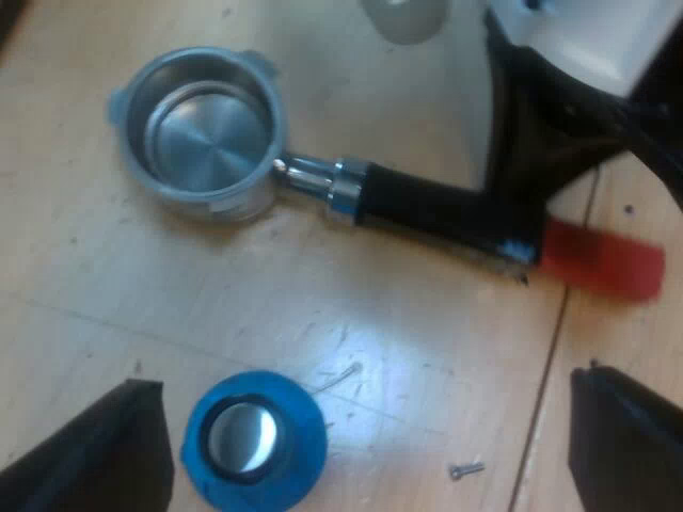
The picture puts the metal holder @ (203, 129) at a depth of 24.6 centimetres.
The vector from point (512, 386) to the blue tamper @ (254, 441) has a length of 10.5 centimetres.
The small screw @ (465, 470) sits 24.5 centimetres from the camera.
The estimated depth of point (121, 371) from the camera is 24.1 centimetres.
Of the blue tamper @ (254, 441) and the wooden table @ (96, 288), the one with the larger depth is the wooden table.
